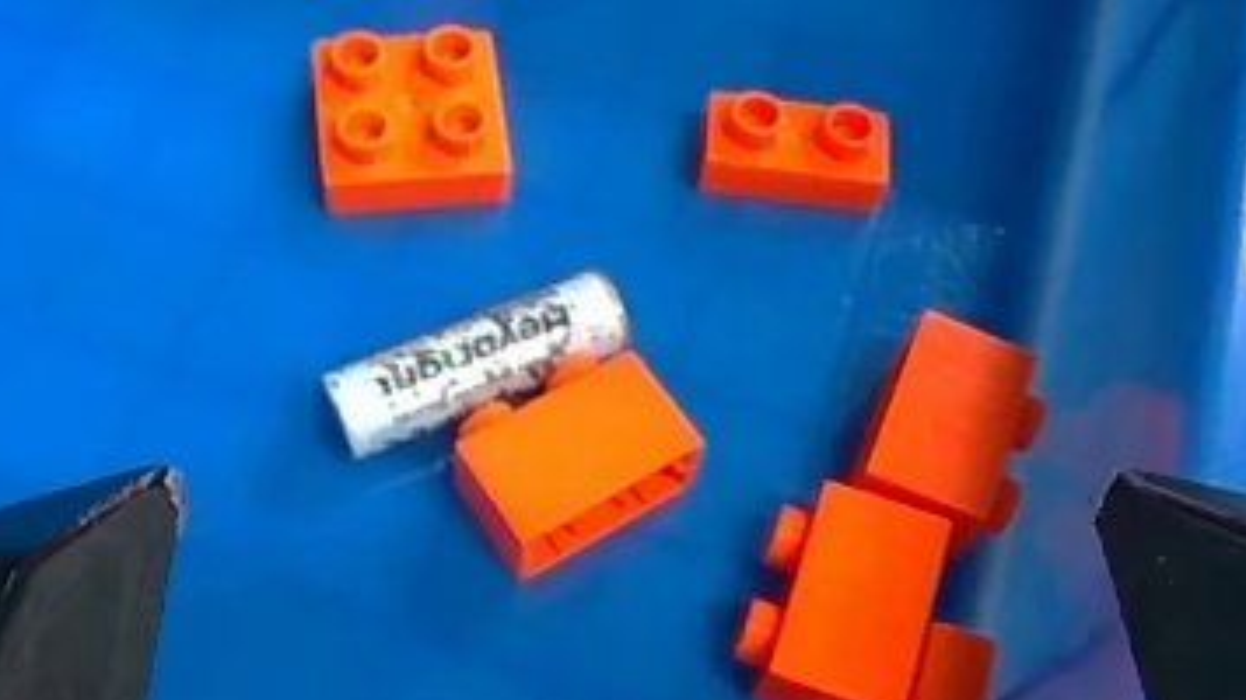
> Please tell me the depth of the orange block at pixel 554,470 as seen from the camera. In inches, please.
Roughly 7.4in
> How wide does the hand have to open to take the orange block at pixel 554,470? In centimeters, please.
Roughly 2.2cm
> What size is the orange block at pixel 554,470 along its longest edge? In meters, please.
Roughly 0.031m
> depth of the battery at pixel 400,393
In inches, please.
Roughly 7.5in
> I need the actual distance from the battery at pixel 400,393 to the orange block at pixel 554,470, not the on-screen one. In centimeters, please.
Roughly 2.3cm
